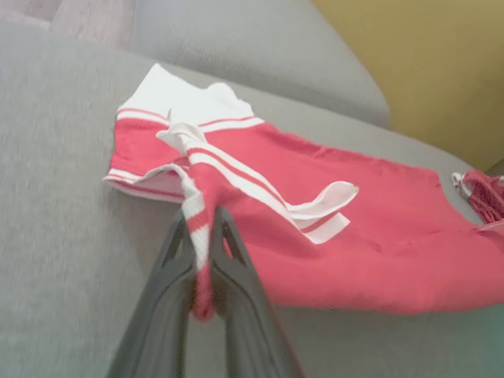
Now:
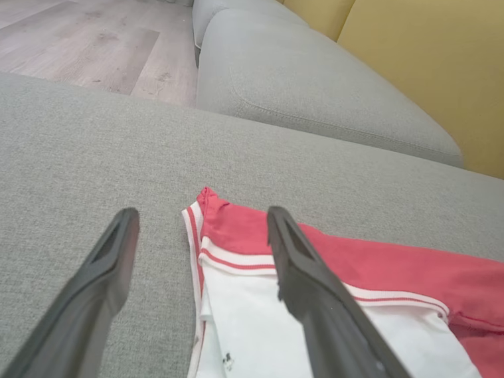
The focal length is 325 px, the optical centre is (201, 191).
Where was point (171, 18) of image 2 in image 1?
out of view
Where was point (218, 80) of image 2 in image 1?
[157, 11]
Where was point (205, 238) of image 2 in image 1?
moved
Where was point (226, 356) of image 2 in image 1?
moved
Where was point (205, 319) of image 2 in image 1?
moved
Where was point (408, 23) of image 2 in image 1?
out of view
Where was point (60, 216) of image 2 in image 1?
out of view
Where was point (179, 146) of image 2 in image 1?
[106, 108]
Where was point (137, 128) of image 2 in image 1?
[55, 83]
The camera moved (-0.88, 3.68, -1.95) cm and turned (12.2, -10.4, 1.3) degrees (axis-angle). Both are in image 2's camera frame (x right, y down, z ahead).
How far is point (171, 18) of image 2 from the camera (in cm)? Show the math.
Match in image 1: out of view, so can't triangulate
Estimated depth ≈ 263.0 cm
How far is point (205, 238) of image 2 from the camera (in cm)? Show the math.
Match in image 1: it moved, so can't triangulate
Estimated depth ≈ 21.7 cm
